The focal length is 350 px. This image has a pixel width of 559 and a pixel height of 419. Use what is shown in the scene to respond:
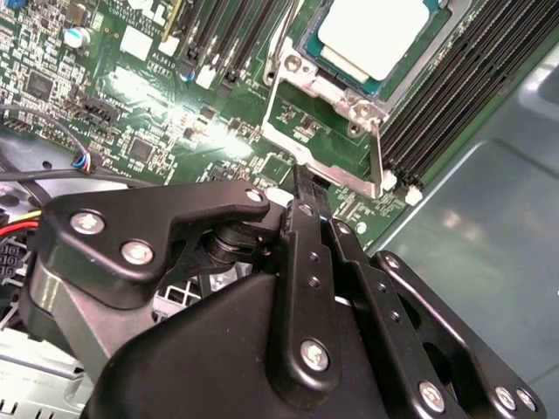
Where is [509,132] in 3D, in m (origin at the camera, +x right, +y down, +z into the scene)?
(0.124, -0.041, 0.184)

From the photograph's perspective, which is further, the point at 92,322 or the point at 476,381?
the point at 476,381

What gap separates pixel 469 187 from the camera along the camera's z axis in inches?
7.58

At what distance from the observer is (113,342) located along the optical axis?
0.202 ft

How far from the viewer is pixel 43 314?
7.2cm

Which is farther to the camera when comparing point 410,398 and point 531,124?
point 531,124

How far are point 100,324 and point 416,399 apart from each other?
6.0cm

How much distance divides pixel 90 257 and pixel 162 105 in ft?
0.47

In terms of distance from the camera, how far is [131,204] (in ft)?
0.26

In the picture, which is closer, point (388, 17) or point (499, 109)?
point (388, 17)

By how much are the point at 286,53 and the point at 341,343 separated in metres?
0.14

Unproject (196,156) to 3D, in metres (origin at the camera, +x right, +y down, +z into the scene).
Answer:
(-0.049, -0.030, 0.204)

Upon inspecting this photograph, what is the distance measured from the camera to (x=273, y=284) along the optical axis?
8.6 cm

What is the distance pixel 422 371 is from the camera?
0.232 ft

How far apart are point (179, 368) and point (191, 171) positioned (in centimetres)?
16.5

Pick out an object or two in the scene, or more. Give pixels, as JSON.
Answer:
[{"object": "cpu cover", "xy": [332, 166]}]

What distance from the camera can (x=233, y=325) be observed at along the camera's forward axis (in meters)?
0.07

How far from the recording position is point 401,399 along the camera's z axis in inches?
2.54
